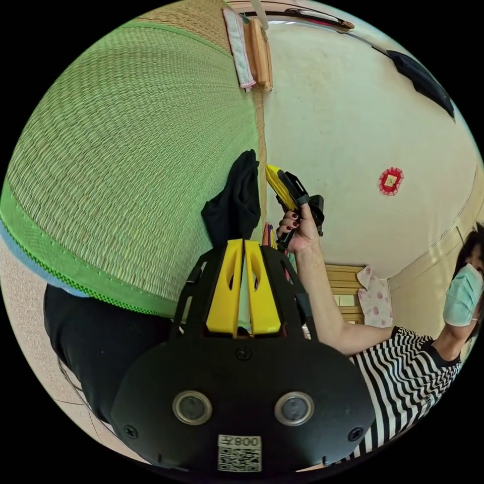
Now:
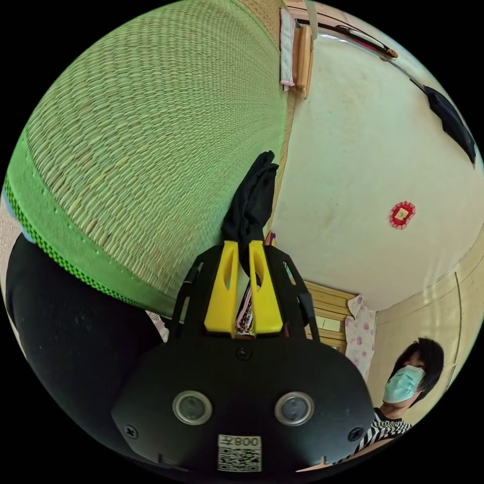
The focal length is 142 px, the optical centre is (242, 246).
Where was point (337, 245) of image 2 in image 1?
[333, 223]
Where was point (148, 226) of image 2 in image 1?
[163, 266]
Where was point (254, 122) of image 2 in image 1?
[223, 140]
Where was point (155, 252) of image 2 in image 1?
[172, 281]
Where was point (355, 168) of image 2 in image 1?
[335, 146]
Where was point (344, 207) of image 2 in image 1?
[332, 185]
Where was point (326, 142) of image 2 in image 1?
[301, 128]
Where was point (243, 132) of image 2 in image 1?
[215, 156]
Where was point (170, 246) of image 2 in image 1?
[180, 273]
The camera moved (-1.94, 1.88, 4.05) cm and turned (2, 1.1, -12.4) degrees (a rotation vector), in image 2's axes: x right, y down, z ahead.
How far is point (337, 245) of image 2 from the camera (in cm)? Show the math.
In image 1: (333, 223)
Lens distortion: too large to triangulate
Depth ≈ 124.0 cm
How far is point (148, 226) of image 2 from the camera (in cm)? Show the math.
In image 1: (163, 266)
Lens distortion: too large to triangulate
Depth ≈ 7.5 cm
